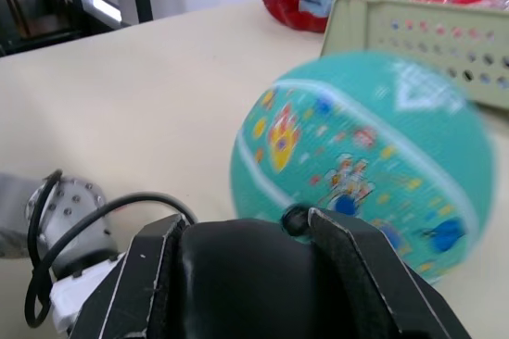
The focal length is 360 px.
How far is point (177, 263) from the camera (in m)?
0.07
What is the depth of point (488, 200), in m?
0.21
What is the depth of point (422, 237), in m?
0.20
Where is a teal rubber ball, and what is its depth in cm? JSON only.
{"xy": [367, 136], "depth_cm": 18.9}
